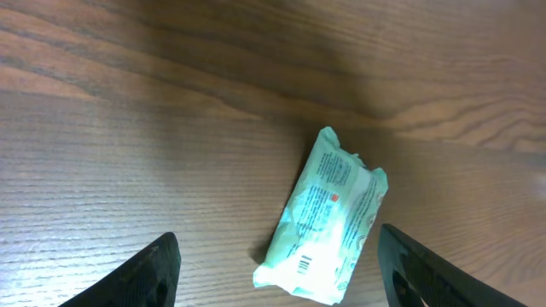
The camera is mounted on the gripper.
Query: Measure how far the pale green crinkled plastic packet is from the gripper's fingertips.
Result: 11.9 cm
